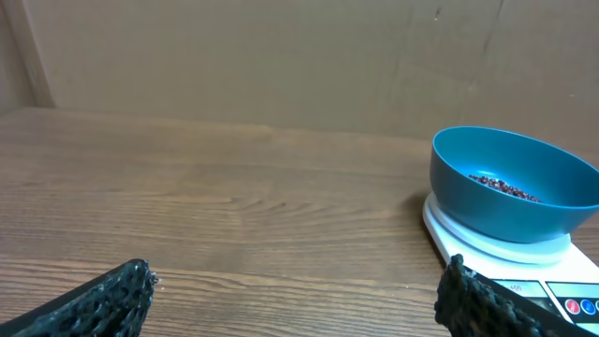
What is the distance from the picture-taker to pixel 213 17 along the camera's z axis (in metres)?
0.519

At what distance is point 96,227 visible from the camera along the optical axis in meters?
0.332

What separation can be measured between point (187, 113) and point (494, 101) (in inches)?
23.60

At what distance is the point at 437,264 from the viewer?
1.066ft

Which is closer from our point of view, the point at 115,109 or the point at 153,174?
the point at 153,174

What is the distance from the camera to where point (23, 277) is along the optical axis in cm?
27.3

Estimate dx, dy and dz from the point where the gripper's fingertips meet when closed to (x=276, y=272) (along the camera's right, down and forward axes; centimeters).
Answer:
(-2.2, 6.8, 20.4)

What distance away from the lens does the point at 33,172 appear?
41.4cm

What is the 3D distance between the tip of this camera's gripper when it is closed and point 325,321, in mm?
191

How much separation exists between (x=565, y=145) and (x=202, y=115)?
746 millimetres

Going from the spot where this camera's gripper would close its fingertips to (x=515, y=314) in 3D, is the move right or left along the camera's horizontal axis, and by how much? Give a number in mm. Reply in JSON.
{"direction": "right", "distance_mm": 47}

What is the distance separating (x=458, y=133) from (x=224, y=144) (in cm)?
36.3

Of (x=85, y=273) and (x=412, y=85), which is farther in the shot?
(x=412, y=85)

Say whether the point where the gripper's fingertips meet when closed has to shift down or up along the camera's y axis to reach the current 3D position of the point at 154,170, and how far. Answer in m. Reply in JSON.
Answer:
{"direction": "up", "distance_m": 0.032}

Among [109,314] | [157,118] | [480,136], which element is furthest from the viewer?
[157,118]

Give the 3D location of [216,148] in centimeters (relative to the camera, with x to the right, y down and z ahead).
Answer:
(-14.1, -3.6, 51.3)

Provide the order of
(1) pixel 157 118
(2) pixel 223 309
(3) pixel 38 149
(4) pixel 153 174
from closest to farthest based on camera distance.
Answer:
(2) pixel 223 309, (4) pixel 153 174, (3) pixel 38 149, (1) pixel 157 118

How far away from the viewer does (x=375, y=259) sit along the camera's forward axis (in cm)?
32.3

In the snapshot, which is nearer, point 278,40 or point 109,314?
point 109,314

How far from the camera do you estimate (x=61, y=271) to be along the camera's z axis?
11.05 inches

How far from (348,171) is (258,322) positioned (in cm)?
28.1

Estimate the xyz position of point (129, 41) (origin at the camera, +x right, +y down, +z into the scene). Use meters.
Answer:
(-0.307, -0.231, 0.543)

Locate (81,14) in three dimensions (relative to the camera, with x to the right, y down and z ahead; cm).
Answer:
(-38.0, -27.0, 52.3)

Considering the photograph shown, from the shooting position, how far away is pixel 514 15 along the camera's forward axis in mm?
503

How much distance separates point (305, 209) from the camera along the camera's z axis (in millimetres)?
389

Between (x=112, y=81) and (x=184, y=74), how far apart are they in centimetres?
14.5

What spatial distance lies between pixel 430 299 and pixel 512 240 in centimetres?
10.1
